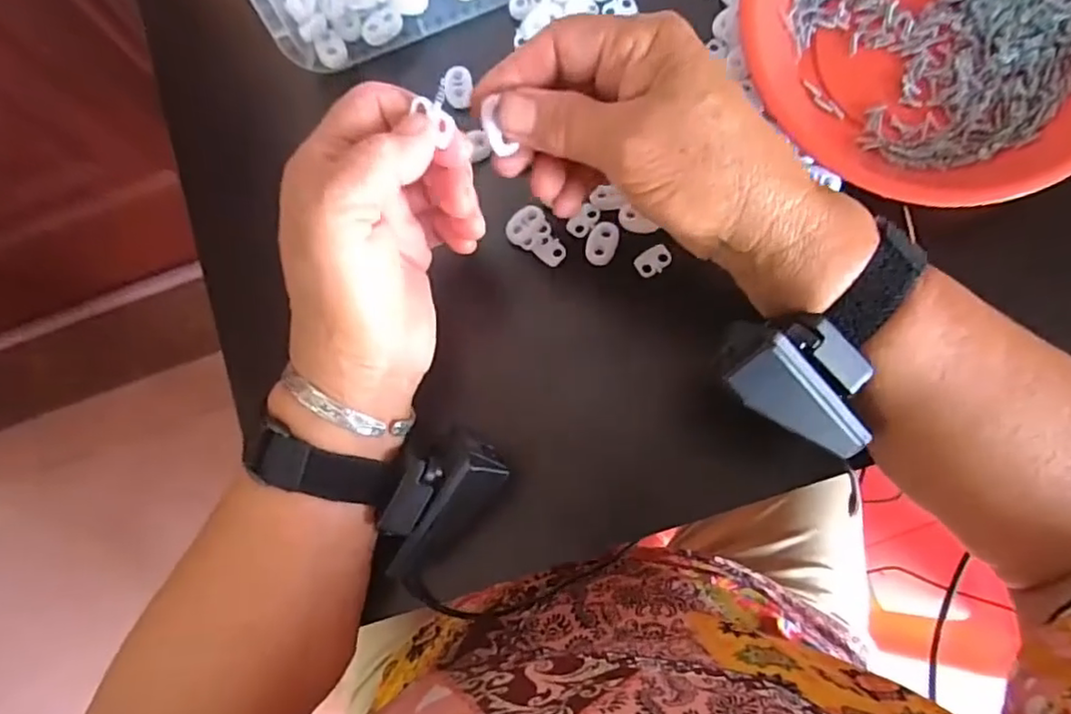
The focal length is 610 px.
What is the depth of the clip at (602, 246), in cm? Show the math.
Endpoints: (602, 221), (602, 266)
Actual span ≈ 2.3 cm
Span in pixels = 266 − 221 = 45 px
Distance = focal length × actual span ÷ span in pixels = 610 × 2.3 ÷ 45 = 31.2 cm
